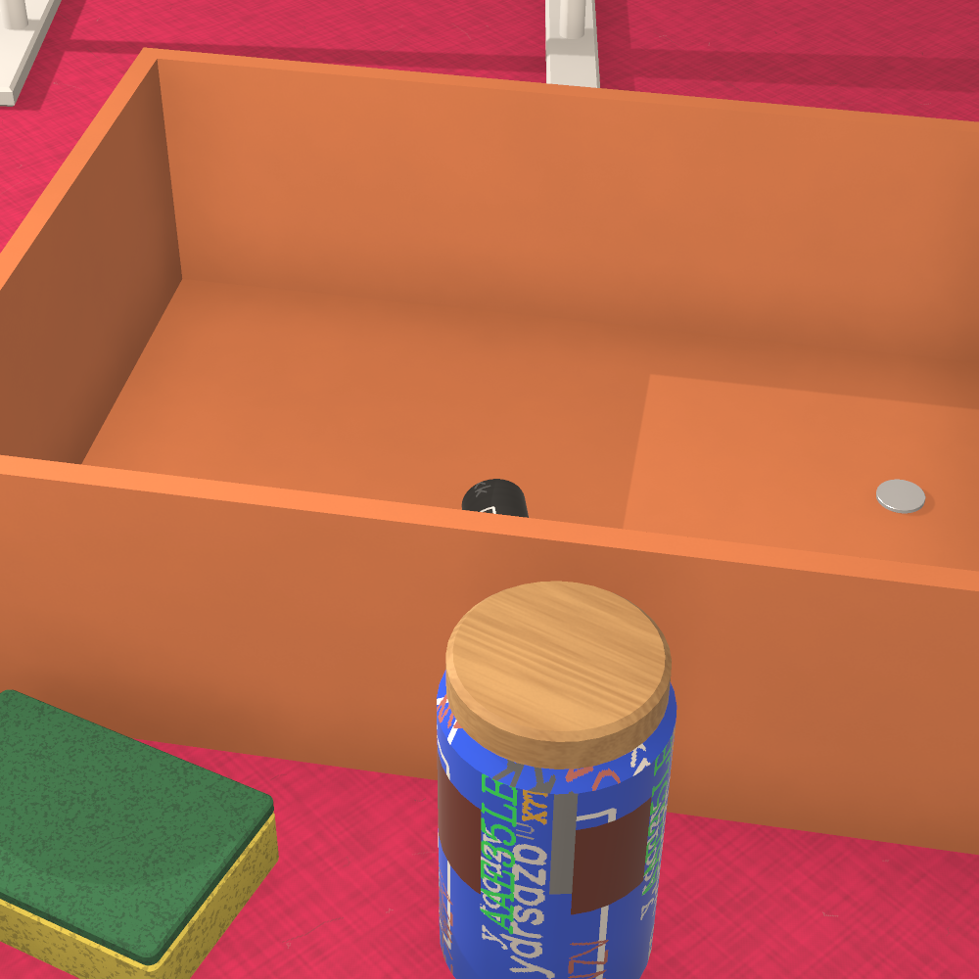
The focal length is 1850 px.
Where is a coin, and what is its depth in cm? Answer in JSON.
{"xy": [901, 496], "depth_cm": 77.5}
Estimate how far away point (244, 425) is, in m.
0.812
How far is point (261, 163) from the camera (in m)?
0.851
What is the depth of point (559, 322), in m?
0.875
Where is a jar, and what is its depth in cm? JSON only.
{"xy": [552, 784], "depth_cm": 50.7}
